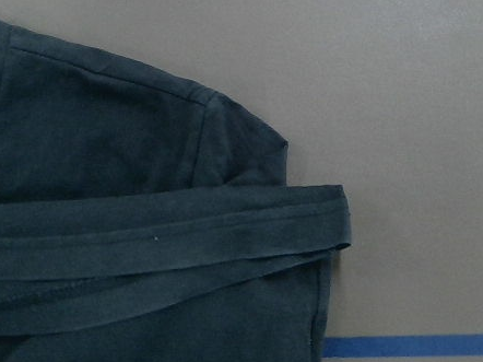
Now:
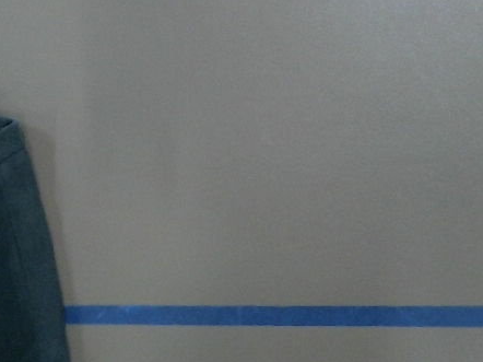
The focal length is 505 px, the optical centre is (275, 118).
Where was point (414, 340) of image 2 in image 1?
[372, 361]
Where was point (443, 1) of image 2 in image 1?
[396, 22]
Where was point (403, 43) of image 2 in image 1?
[358, 64]
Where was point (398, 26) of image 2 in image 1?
[352, 47]
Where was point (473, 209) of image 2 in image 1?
[429, 228]
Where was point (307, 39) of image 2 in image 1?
[263, 62]
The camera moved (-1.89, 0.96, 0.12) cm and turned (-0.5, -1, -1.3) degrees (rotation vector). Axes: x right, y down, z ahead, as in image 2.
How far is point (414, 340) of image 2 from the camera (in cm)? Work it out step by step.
Same point in image 1: (372, 361)
Lens distortion: small
Without the rotation = (372, 361) rotated by (0.5, 1, 1.3) degrees = (375, 359)
Shift in x = 375 - 414 = -39 px
Pixels from centre = 375 - 275 = 100 px
Depth = (focal length × move right - pixels from centre × move ahead) / shift = (505 × (-1.89) - 100 × 0.12) / (-39) = (-954.45 - 12) / (-39) = -966.45 / (-39) = 24.8 cm
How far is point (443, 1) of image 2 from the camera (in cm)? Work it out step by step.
Same point in image 1: (396, 22)
Lens distortion: small
Without the rotation = (396, 22) rotated by (0.5, 1, 1.3) degrees = (408, 20)
Shift in x = 408 - 443 = -35 px
Pixels from centre = 408 - 275 = 133 px
Depth = (focal length × move right - pixels from centre × move ahead) / shift = (505 × (-1.89) - 133 × 0.12) / (-35) = (-954.45 - 15.96) / (-35) = -970.41 / (-35) = 27.7 cm
